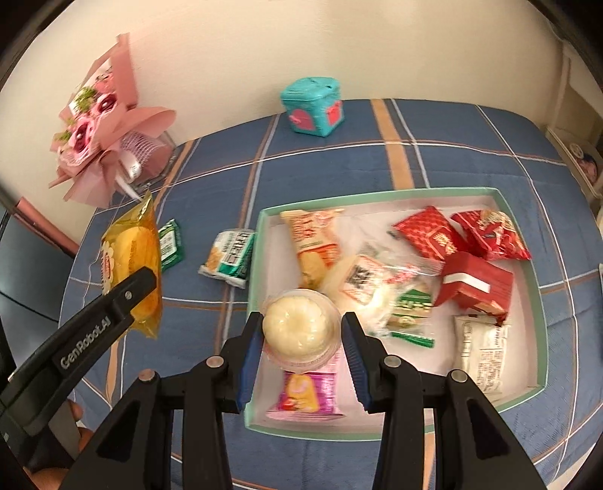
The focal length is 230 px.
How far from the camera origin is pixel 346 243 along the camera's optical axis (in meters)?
0.244

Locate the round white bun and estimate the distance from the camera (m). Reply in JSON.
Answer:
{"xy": [296, 326], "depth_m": 0.105}

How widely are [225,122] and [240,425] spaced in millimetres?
547

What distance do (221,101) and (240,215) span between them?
301 millimetres

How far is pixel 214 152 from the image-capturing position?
404 millimetres

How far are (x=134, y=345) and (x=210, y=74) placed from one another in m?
0.508

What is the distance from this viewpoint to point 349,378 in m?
0.185

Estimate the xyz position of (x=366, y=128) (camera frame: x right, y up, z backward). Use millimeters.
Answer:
(107, 212, -321)

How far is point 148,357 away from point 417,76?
0.650 m

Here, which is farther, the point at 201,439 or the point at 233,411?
the point at 233,411

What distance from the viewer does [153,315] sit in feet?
0.458

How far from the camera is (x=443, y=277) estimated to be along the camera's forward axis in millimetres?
177

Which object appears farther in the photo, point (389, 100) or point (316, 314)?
point (389, 100)

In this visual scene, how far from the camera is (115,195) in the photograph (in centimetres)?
50.2

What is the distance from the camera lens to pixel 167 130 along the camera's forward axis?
0.437m

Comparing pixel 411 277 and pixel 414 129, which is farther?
pixel 414 129

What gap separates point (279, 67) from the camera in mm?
323

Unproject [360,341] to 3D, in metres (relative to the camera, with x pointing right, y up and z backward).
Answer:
(0.024, -0.034, -0.089)
